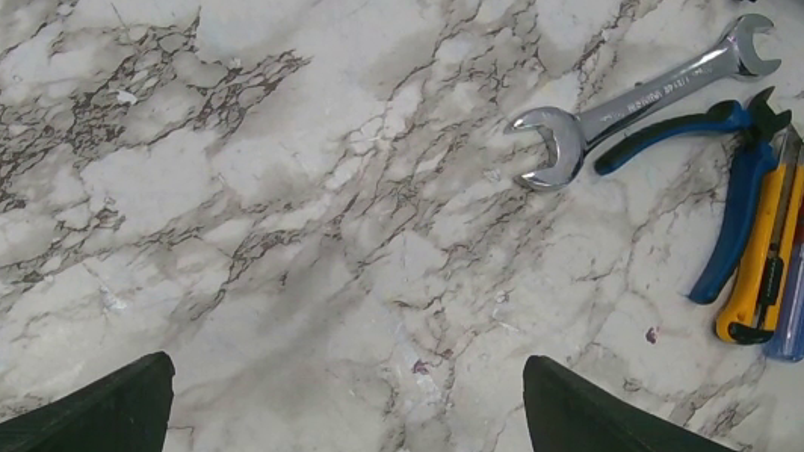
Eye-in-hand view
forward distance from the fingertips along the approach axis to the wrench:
0.28m
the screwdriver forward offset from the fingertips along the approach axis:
0.13m
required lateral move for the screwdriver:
right
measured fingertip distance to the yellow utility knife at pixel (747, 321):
0.32m
